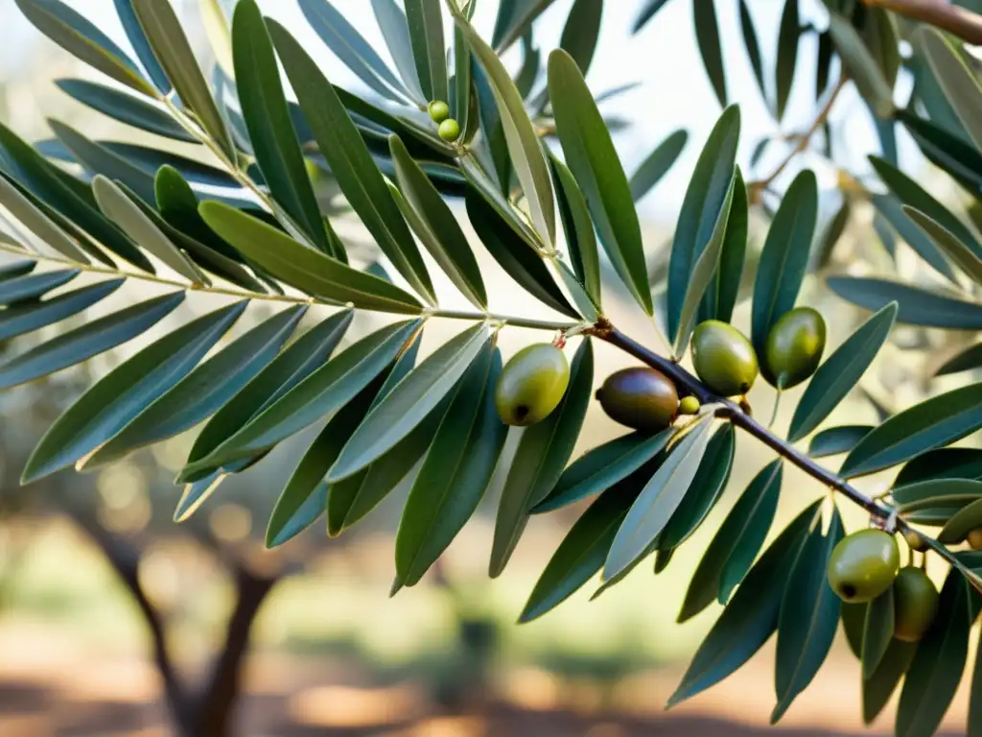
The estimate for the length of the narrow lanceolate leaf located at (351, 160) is 71 mm.
